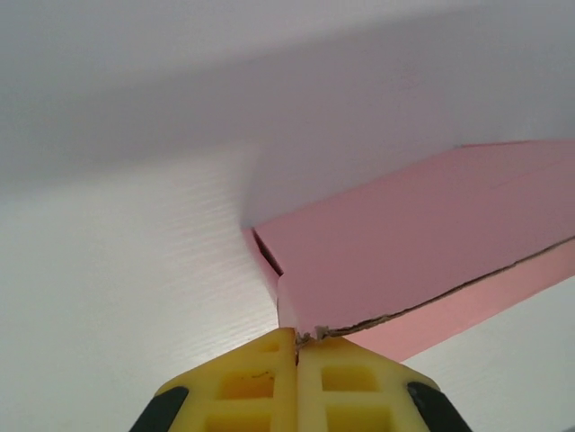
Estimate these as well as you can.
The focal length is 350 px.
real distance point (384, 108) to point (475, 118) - 65 millimetres
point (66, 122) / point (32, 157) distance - 24 millimetres
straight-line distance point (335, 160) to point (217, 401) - 169 millimetres
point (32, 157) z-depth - 179 millimetres
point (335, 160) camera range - 210 millimetres
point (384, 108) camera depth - 213 millimetres
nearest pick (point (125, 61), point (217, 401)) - point (217, 401)
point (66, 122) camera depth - 180 millimetres
